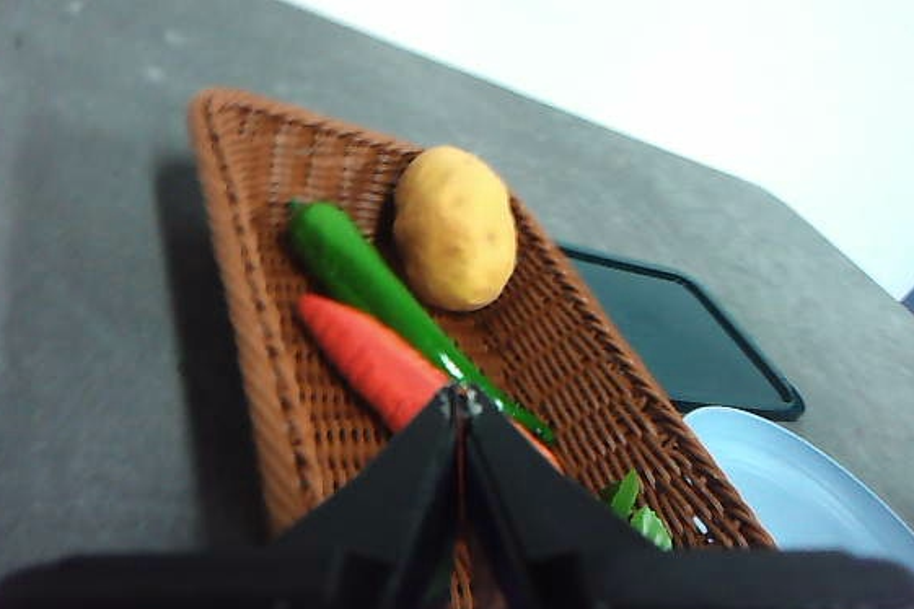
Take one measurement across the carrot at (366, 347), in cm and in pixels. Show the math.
Real span ≈ 2.7 cm
Opposite edges: (340, 373), (387, 328)
Span in pixels = sqrt((387 - 340)^2 + (373 - 328)^2) = 65 px
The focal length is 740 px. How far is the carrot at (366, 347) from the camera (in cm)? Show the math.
Depth = focal length * real span / span in pixels = 740 * 2.7 / 65 = 30.7 cm
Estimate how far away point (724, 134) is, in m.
1.060
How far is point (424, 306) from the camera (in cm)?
39.0
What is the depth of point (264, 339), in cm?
22.9
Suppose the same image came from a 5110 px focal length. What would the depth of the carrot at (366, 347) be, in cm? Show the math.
Depth = focal length * real span / span in pixels = 5110 * 2.7 / 65 = 212.3 cm
